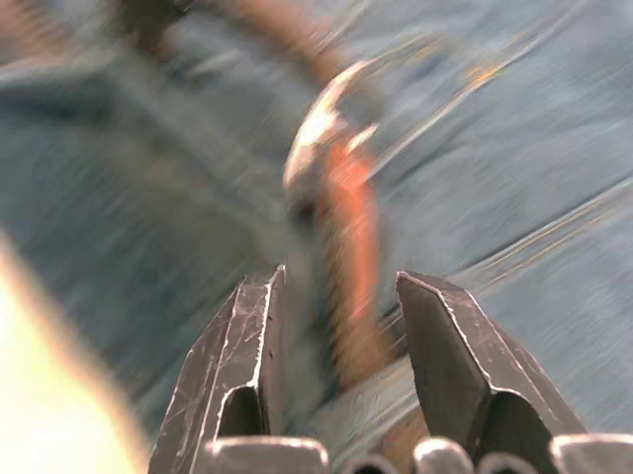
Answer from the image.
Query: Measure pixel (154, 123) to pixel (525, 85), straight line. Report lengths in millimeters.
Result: 174 mm
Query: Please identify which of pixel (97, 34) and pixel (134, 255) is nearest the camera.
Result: pixel (134, 255)
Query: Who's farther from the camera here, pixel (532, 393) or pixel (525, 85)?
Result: pixel (525, 85)
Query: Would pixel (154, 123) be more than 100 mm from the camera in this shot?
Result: yes
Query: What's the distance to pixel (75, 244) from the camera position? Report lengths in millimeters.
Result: 153 mm
